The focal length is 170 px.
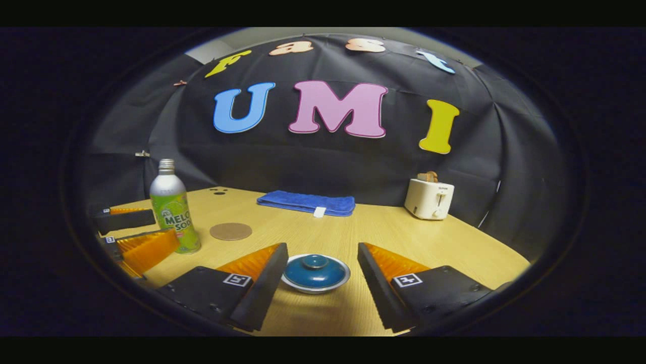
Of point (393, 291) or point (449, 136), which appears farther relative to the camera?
point (449, 136)

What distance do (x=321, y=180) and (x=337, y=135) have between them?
8.65 inches

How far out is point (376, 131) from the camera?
565mm

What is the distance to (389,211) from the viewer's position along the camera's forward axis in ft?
2.036

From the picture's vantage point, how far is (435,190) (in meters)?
0.459

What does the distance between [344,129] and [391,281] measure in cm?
59.5

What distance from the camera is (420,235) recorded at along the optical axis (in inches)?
14.84

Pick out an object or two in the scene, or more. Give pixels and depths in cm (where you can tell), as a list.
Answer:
- bottle (171, 207)
- white toaster (429, 198): 47.7 cm
- table (384, 227): 43.9 cm
- blue lidded teacup (315, 271): 16.0 cm
- folded blue towel (305, 202): 58.8 cm

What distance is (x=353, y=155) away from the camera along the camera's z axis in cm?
62.1

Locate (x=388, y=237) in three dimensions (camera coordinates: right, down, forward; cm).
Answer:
(16.5, 14.9, 36.7)

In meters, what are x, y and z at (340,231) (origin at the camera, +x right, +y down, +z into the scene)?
(0.043, 0.133, 0.402)

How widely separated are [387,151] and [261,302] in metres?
0.646

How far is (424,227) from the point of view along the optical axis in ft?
1.437

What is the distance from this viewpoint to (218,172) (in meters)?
0.692

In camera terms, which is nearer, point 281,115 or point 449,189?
point 449,189

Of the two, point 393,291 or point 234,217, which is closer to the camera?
point 393,291

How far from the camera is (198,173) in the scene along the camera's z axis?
67.4cm

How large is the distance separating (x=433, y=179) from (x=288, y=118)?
0.643 meters
